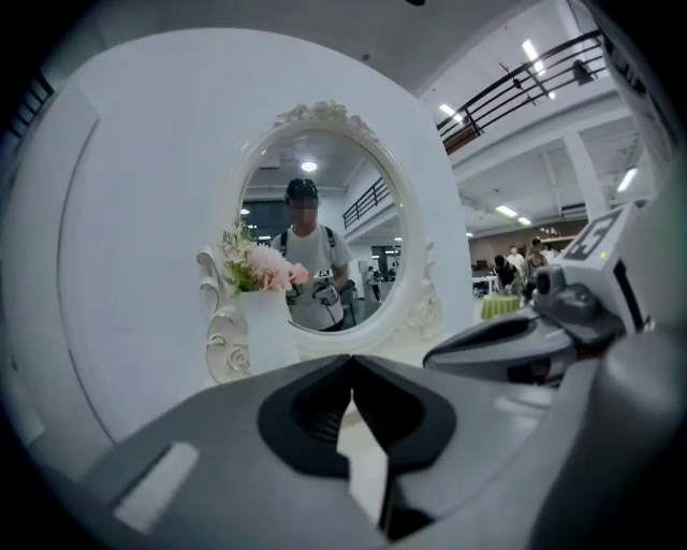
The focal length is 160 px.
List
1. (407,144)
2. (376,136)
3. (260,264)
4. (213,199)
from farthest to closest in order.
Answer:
(407,144) → (376,136) → (213,199) → (260,264)

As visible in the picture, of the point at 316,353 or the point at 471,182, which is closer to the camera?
the point at 316,353

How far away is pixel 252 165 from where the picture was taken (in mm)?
317

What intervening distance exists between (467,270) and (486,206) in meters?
4.123

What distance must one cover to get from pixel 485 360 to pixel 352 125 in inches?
23.08

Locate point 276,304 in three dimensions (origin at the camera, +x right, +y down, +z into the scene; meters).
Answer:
(-0.114, 0.050, 0.249)

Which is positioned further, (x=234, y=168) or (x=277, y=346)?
(x=234, y=168)

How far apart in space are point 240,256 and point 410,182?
51.3cm

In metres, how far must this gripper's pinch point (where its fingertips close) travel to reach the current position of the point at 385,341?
0.348

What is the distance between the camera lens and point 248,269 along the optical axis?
21.1 cm

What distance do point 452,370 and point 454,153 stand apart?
10.879 feet

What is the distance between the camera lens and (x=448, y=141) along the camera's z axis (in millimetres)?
2279

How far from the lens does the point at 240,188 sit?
0.312 metres

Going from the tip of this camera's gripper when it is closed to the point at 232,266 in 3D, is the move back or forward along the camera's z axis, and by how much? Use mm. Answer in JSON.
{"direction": "forward", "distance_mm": 90}

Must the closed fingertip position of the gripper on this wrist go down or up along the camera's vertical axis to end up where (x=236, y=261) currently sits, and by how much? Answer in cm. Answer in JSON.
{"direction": "up", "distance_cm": 7.1}

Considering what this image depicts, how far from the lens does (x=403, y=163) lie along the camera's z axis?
46.7 cm

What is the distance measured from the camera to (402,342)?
0.441 meters

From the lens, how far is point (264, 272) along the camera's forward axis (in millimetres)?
224

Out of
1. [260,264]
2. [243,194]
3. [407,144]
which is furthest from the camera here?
[407,144]

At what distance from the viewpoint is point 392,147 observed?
45.4cm

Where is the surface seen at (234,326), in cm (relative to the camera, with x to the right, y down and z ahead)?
(-23.2, 10.8, 28.8)

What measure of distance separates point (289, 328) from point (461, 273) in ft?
2.227

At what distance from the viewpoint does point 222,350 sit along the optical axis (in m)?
0.275

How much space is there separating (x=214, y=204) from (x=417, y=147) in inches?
28.14

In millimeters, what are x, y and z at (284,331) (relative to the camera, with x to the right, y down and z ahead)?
(-106, 99, 260)

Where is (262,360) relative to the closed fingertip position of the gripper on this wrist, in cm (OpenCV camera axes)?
(-14.4, 8.7, 11.7)

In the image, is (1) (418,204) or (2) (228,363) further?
(1) (418,204)
